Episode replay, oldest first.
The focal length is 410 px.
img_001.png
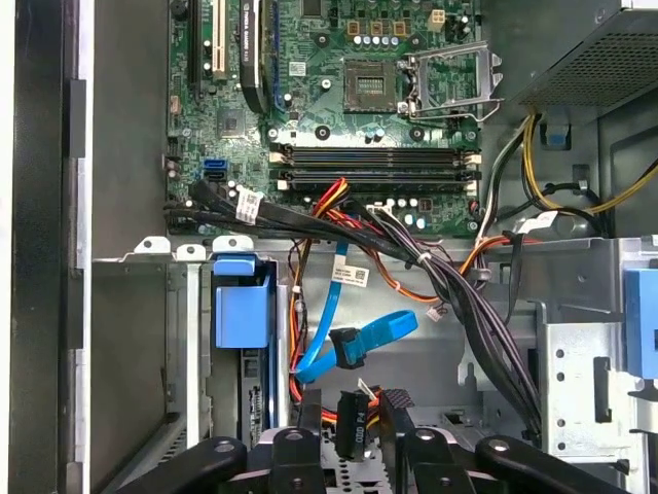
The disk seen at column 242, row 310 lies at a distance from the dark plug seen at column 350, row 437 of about 3 inches.
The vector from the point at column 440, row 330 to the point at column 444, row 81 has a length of 8 inches.
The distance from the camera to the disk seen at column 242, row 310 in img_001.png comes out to 7 inches.
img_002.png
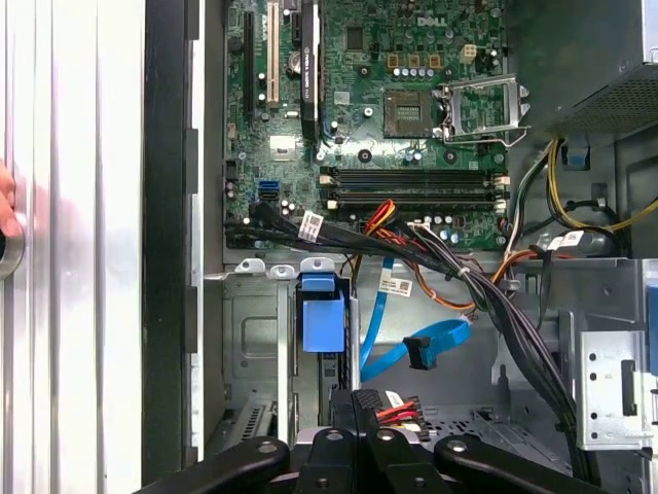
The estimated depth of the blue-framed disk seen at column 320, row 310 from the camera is 8 inches.
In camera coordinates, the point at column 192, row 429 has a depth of 8 inches.
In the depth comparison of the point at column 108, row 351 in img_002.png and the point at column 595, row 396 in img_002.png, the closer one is the point at column 595, row 396 in img_002.png.
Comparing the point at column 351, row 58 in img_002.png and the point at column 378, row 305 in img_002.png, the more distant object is the point at column 351, row 58 in img_002.png.
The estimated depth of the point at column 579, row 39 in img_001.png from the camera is 8 inches.
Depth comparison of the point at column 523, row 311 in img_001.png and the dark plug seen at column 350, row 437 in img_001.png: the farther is the point at column 523, row 311 in img_001.png.
